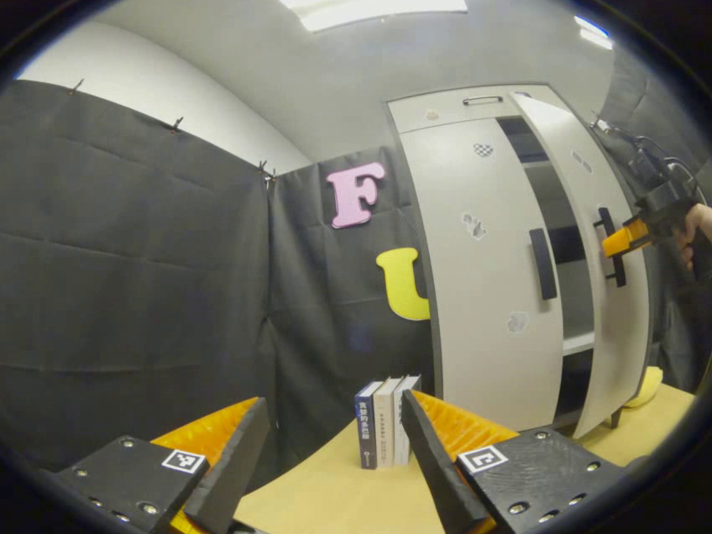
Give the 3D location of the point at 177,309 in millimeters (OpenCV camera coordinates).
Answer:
(-571, 157, 717)

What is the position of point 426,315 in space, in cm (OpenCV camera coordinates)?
(27.9, 21.6, 102.1)

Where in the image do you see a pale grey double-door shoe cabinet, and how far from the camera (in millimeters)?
[469,112], 529 millimeters

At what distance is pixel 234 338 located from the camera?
3.028 ft

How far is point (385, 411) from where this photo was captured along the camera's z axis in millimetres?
543

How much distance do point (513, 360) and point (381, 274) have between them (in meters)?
0.732

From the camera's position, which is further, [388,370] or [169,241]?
[388,370]

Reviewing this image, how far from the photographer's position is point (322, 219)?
4.005 ft

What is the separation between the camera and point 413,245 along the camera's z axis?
1.108m

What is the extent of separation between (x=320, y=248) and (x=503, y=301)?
87.4 centimetres

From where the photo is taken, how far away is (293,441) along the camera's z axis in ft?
3.459

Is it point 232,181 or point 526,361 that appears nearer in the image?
point 526,361

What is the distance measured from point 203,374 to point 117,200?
0.711m

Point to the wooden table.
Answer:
[335,506]

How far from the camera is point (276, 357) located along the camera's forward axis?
44.86 inches

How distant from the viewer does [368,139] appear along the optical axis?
259.9cm

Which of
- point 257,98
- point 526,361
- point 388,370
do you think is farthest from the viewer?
point 257,98

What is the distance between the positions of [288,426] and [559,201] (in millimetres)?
1541

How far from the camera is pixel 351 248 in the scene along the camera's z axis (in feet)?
3.832
